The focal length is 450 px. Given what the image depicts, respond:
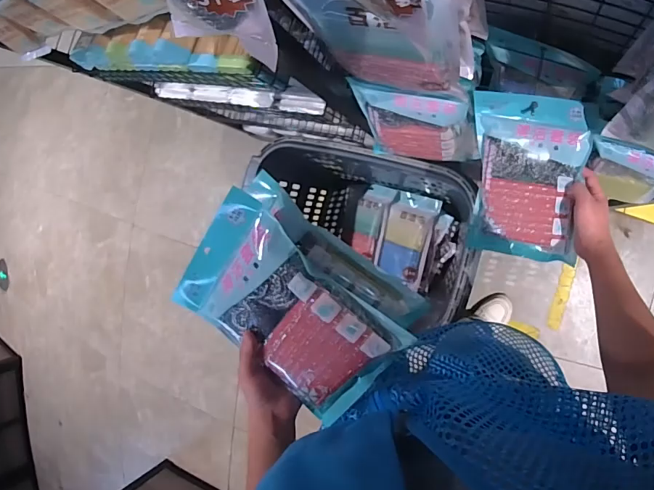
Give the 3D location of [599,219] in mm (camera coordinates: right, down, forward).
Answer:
(311, -32, 442)

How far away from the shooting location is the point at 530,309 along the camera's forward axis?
3.769 ft

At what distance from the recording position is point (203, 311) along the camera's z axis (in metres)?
0.462

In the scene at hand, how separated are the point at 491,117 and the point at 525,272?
772 mm

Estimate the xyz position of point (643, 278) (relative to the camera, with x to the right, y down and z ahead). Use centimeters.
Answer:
(88.1, 9.1, 102.0)

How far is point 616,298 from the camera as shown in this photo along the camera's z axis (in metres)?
0.370

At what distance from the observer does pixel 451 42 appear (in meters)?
0.355

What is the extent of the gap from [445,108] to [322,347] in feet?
1.171

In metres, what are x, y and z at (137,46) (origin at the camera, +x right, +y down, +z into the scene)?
(-0.275, -0.270, 0.537)

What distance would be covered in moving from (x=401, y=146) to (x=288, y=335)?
0.380 m

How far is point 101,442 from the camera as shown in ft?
6.046

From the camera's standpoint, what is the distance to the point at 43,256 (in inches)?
76.08

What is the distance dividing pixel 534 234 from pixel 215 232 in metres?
0.389

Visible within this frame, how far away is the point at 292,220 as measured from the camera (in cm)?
43.7

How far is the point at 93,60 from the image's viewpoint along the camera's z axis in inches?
23.94

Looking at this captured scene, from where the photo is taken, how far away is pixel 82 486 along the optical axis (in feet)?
6.582
